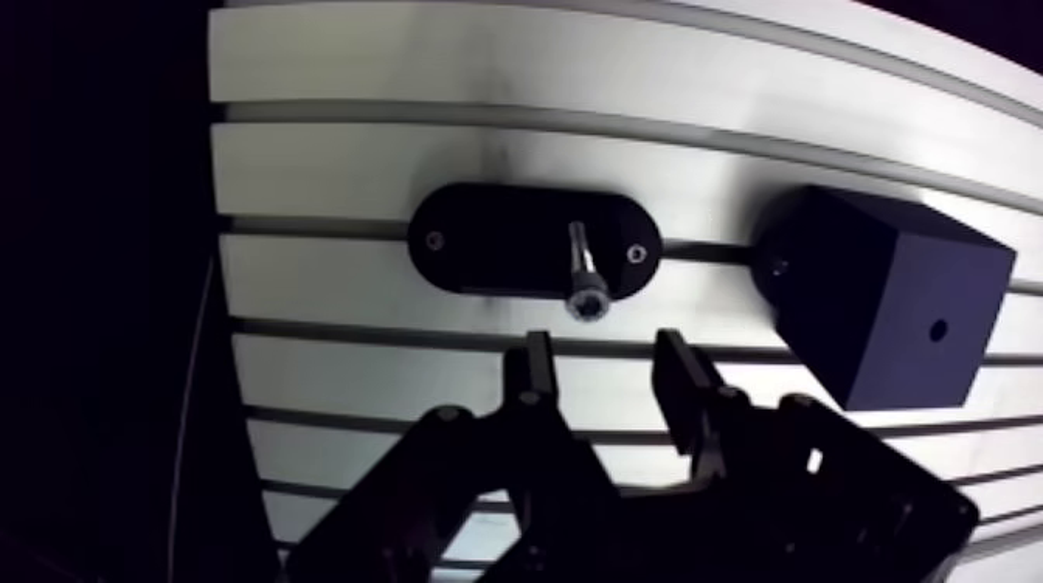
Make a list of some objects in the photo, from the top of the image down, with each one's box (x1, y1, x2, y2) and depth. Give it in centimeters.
black oval plate: [408, 183, 663, 299]; 23.2 cm
black block: [751, 186, 1015, 411]; 18.4 cm
silver metal bolt: [567, 222, 612, 323]; 20.1 cm
silver metal bolt: [627, 243, 649, 264]; 24.0 cm

